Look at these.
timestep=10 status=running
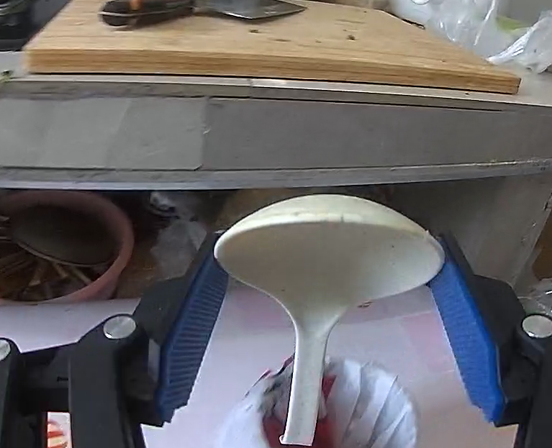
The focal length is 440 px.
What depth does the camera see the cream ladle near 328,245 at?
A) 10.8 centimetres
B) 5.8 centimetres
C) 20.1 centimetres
A
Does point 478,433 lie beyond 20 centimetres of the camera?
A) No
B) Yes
B
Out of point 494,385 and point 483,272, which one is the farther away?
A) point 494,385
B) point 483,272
B
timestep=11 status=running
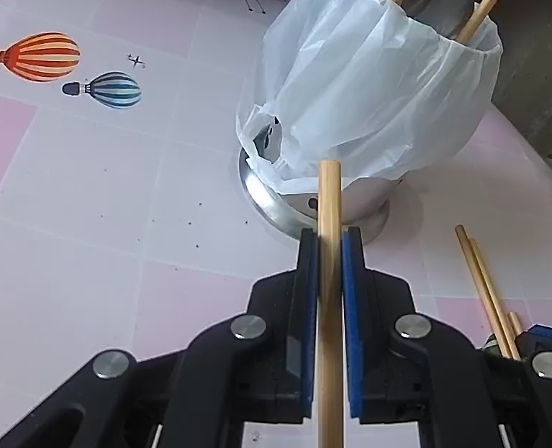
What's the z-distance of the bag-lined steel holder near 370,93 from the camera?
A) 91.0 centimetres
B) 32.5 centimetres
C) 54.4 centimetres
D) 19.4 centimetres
D
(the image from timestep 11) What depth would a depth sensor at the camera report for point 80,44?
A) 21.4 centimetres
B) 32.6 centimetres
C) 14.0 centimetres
B
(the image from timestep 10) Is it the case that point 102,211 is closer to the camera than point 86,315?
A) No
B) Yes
A
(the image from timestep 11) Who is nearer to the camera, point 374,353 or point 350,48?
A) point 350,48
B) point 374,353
B
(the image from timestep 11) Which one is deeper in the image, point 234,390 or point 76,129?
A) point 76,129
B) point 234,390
A
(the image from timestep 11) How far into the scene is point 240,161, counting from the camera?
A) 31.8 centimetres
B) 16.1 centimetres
A
